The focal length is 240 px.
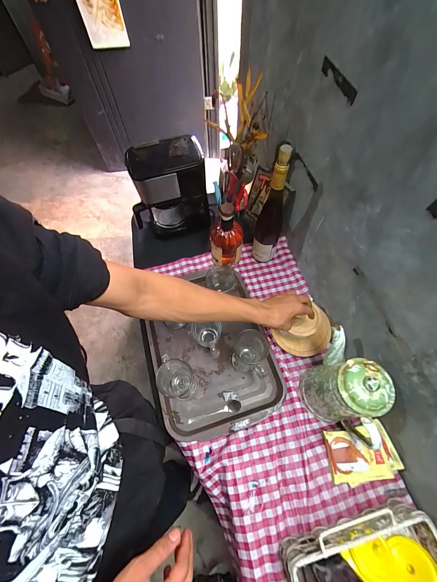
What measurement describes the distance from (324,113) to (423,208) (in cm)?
31.2

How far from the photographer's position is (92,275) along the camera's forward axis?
0.274 m

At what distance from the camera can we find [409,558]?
16.55 inches

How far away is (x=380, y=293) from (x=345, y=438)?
1.026ft

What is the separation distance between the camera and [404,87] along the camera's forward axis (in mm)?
343

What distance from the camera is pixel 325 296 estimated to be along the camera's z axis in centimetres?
62.7

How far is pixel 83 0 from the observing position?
35.13 inches

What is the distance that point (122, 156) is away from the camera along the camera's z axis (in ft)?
5.174

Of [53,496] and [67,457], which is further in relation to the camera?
[67,457]

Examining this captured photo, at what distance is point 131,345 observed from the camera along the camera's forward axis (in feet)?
4.368

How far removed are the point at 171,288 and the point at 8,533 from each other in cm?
27.7

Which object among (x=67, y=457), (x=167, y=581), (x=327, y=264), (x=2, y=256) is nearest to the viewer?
(x=2, y=256)

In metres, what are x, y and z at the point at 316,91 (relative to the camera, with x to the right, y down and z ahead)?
(0.212, -0.433, 0.528)

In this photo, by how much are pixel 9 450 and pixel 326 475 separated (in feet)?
1.801

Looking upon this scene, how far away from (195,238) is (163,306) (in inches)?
18.84

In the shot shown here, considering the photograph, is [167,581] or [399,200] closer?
[167,581]

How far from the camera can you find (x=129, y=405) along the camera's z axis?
43.1 centimetres

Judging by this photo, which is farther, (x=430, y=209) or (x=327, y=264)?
(x=327, y=264)

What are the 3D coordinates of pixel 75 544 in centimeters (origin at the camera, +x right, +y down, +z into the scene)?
(-16.7, 29.6, 28.4)

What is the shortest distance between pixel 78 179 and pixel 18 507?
1961mm

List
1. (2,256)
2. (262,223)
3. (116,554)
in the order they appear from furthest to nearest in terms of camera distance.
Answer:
(262,223) → (116,554) → (2,256)

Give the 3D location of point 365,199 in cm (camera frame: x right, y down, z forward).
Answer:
(25.7, -16.1, 42.7)

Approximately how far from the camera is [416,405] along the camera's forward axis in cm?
42.3
